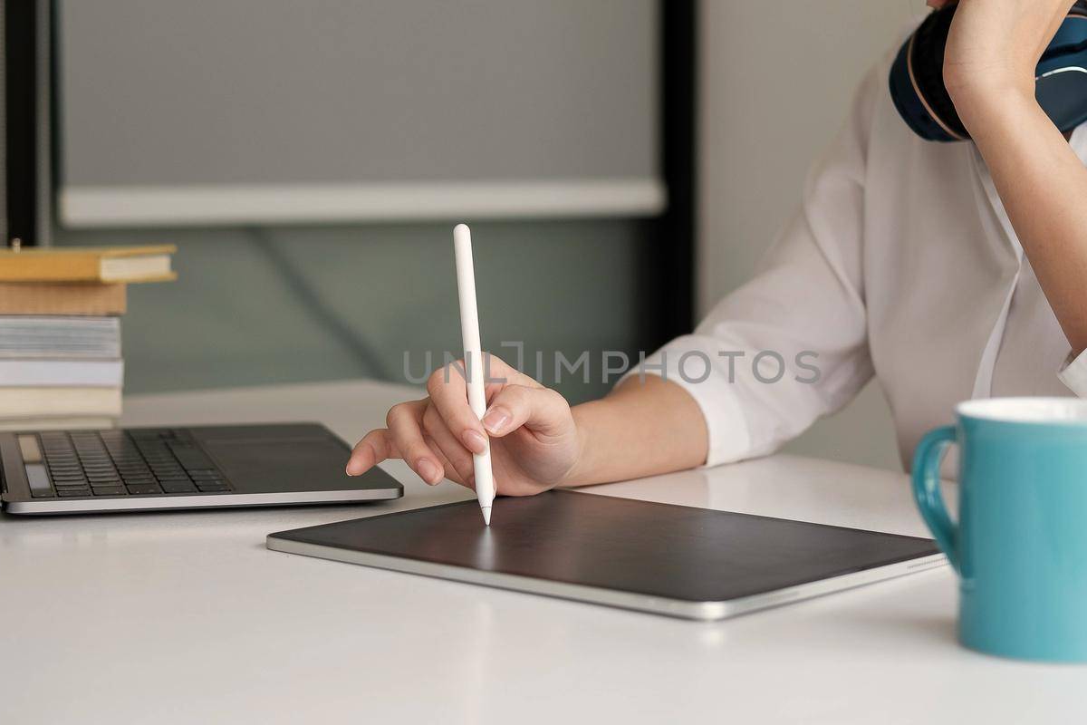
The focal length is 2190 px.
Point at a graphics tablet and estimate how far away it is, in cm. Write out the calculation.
Position in the image: (620, 555)
Edges: (267, 536), (934, 565)
Size in pixels = √((934 - 267)² + (565 - 536)²) = 668 px
Real size ≈ 32.9 cm
Depth = focal length · real size / size in pixels = 2190 · 32.9 / 668 = 107.9 cm
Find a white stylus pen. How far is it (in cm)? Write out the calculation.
Position in the image: (473, 362)
Edges: (461, 225), (487, 524)
Size in pixels = √((487 - 461)² + (524 - 225)²) = 300 px
Real size ≈ 15.5 cm
Depth = focal length · real size / size in pixels = 2190 · 15.5 / 300 = 113.2 cm
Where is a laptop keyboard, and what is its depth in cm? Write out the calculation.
Position in the image: (125, 464)
Edges: (22, 449), (225, 478)
Size in pixels = √((225 - 22)² + (478 - 449)²) = 205 px
Real size ≈ 12.8 cm
Depth = focal length · real size / size in pixels = 2190 · 12.8 / 205 = 136.7 cm
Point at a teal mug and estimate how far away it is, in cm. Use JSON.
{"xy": [1051, 526], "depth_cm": 89.3}
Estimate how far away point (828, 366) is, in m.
1.605
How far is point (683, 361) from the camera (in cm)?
151.4
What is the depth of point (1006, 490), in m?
0.899
